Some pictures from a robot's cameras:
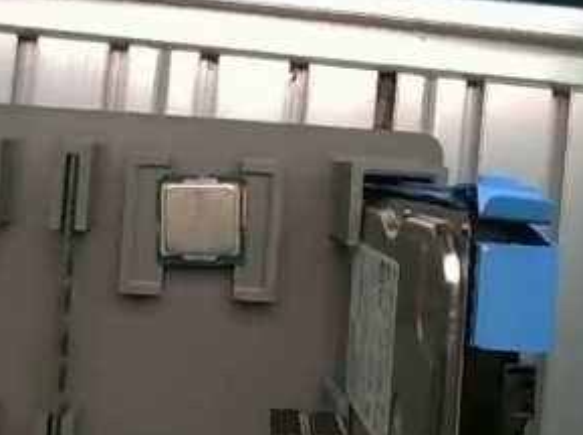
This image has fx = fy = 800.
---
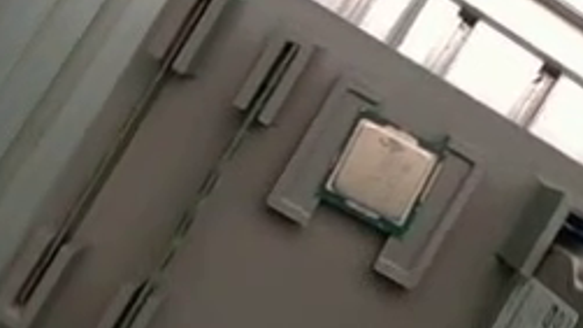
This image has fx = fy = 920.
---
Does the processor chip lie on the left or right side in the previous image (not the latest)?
Left
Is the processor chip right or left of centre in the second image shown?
Right
